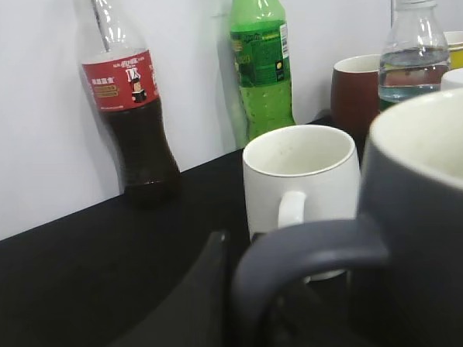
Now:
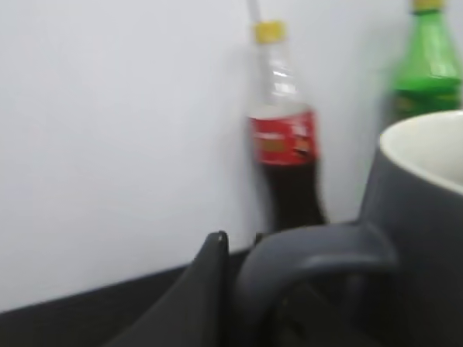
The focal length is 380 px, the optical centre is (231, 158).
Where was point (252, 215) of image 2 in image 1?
[107, 169]
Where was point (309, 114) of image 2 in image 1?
[145, 57]
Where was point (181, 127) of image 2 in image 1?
[7, 79]
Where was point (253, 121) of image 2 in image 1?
[87, 67]
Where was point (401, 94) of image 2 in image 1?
[233, 36]
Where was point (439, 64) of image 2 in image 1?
[266, 7]
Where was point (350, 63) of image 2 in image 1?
[187, 7]
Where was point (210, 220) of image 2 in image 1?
[60, 179]
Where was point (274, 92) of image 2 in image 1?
[105, 37]
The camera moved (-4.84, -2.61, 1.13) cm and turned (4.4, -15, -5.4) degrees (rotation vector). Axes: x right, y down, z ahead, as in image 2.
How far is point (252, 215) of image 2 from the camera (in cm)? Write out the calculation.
Match in image 1: (107, 169)
Lens distortion: small
Corrected for the turn = (107, 169) rotated by (-4.4, 15, 5.4) degrees = (208, 191)
Parallax in x = 208 − 252 = -44 px
Pixels from centre = 208 − 231 = -23 px
Depth = (focal length × move right − pixels from centre × move ahead) ÷ parallax = (380 × (-4.84) − (-23) × 1.13) ÷ (-44) = (-1839.2 − (-25.99)) ÷ (-44) = -1813.21 ÷ (-44) = 41.2 cm
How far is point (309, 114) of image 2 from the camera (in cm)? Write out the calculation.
Match in image 1: (145, 57)
Lens distortion: small
Corrected for the turn = (145, 57) rotated by (-4.4, 15, 5.4) degrees = (255, 87)
Parallax in x = 255 − 309 = -54 px
Pixels from centre = 255 − 231 = 24 px
Depth = (focal length × move right − pixels from centre × move ahead) ÷ parallax = (380 × (-4.84) − 24 × 1.13) ÷ (-54) = (-1839.2 − 27.12) ÷ (-54) = -1866.32 ÷ (-54) = 34.6 cm
